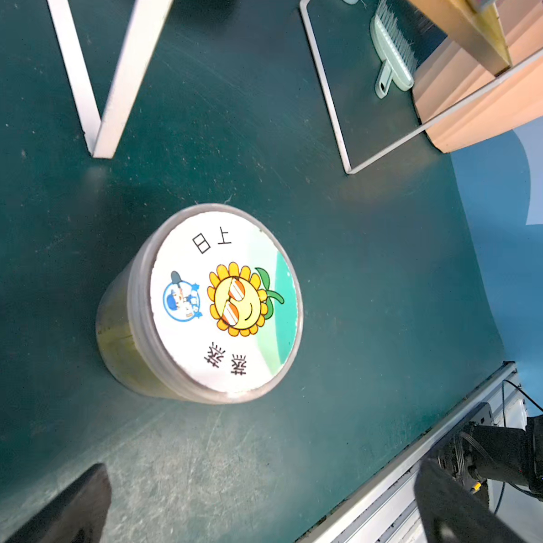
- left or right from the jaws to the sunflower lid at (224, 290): left
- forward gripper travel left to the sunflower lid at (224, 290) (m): 0.051
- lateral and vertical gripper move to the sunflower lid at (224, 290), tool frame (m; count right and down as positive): -0.016, -0.029
